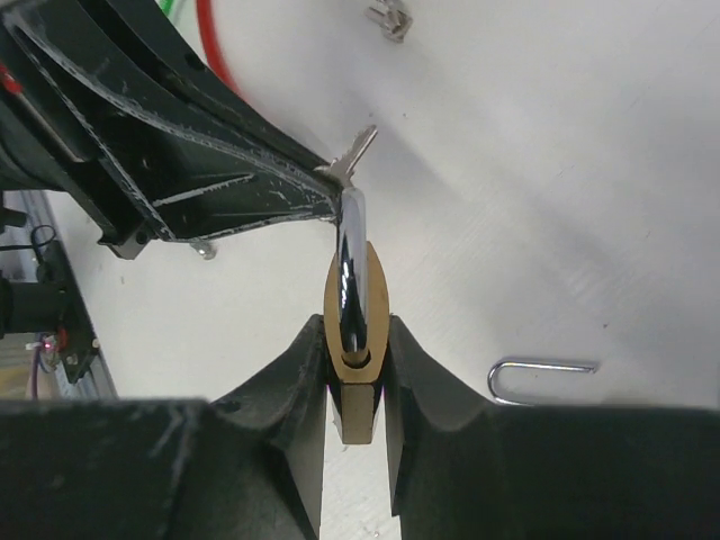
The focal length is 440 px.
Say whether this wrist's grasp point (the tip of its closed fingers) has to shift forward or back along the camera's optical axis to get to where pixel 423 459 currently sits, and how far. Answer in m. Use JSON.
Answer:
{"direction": "back", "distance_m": 0.080}

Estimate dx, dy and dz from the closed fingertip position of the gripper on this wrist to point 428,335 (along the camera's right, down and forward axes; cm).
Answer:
(4.1, 2.0, 11.3)

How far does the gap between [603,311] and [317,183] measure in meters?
0.148

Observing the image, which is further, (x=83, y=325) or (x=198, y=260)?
(x=83, y=325)

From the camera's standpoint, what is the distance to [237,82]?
0.383 metres

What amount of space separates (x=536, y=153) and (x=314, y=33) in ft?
0.667

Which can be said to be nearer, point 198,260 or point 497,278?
point 497,278

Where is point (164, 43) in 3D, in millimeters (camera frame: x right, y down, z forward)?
(-75, -88, 166)

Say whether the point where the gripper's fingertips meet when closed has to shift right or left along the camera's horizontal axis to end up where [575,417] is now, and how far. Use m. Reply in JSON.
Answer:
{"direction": "right", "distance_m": 0.018}

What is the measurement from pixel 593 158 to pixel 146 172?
0.207 m

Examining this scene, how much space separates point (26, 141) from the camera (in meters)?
0.172

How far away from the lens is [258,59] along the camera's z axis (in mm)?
369

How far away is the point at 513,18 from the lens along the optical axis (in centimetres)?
24.4

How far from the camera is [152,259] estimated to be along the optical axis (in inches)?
17.60

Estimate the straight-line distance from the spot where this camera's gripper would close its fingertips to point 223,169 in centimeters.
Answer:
8.7

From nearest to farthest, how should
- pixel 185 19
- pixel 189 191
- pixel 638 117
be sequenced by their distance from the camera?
pixel 189 191 → pixel 638 117 → pixel 185 19

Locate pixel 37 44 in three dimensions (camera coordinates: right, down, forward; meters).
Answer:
(-0.104, -0.073, 0.139)

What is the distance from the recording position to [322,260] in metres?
0.314

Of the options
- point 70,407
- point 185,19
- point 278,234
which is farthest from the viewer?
point 185,19

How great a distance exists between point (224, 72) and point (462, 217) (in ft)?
0.902

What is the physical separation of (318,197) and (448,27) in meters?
0.166

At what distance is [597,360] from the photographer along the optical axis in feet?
0.686

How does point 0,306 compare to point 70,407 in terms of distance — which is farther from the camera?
point 0,306

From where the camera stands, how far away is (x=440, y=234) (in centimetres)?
26.1

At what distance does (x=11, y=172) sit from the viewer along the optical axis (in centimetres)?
19.9

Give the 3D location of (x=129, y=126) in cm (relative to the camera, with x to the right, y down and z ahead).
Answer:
(-9.0, -5.7, 16.9)

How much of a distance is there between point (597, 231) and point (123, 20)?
220 mm
